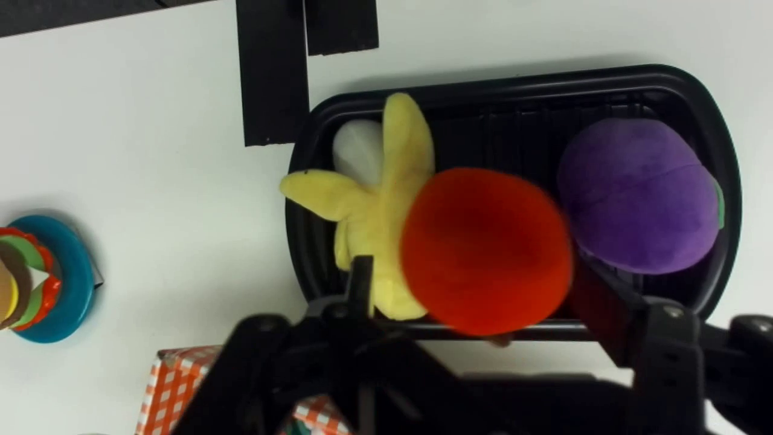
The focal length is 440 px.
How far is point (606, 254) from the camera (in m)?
0.20
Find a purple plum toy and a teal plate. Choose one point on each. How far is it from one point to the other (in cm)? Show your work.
Purple plum toy: pixel (640, 194), depth ≈ 18.7 cm
Teal plate: pixel (73, 284), depth ≈ 33.5 cm
Gap across the image ≈ 34.9 cm
Depth gap = 33.5 − 18.7 = 14.8 cm
Straight-line distance = √(gap across the image² + depth gap²) = √(34.9² + 14.8²) = 37.9 cm
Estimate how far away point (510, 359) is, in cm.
28.8
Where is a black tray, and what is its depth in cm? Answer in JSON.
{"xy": [501, 88], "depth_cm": 25.6}
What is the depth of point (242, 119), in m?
0.31
